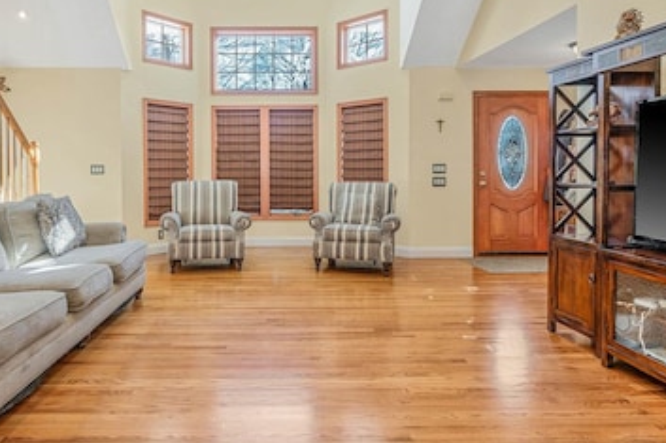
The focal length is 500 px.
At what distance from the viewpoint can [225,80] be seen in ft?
21.5

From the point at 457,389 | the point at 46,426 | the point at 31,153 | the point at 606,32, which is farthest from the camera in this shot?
the point at 31,153

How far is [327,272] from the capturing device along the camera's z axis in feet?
17.7

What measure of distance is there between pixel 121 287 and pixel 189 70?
12.5 ft

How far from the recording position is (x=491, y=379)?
2863 mm

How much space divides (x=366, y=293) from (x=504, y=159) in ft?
9.72

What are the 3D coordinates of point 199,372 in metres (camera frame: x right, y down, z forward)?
(-0.76, 0.82, 2.77)

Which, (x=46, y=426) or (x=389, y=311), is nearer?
(x=46, y=426)

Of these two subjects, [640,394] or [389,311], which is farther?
[389,311]

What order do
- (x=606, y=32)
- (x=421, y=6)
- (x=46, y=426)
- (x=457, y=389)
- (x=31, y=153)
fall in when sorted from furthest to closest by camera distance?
(x=421, y=6), (x=31, y=153), (x=606, y=32), (x=457, y=389), (x=46, y=426)

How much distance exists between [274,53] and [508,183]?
3.48 metres

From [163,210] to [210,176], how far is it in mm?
799

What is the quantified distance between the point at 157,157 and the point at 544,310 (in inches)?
180

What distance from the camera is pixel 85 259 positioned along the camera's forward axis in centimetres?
339

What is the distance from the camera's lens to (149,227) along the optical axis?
239 inches

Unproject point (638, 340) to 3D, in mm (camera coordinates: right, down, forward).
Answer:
(1570, 598, 2920)

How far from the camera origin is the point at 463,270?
5665 millimetres

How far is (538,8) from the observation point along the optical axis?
4.42m

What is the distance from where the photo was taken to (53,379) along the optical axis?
2.58 metres

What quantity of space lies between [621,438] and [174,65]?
19.1 ft

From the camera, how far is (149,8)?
5.81 m

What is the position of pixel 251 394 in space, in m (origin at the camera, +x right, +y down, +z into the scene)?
(-0.42, 0.85, 2.54)

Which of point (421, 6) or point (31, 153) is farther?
point (421, 6)
